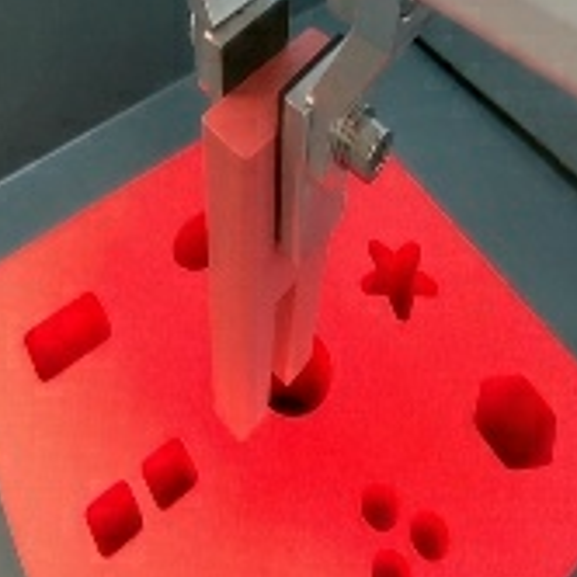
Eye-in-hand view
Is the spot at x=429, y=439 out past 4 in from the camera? yes
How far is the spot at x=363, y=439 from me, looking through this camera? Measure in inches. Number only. 8.8
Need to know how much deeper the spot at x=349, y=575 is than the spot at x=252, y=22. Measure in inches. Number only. 2.9
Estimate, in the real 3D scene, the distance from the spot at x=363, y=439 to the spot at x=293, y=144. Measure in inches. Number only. 5.0
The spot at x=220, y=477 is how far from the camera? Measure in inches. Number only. 8.4
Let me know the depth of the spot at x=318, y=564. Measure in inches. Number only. 7.9
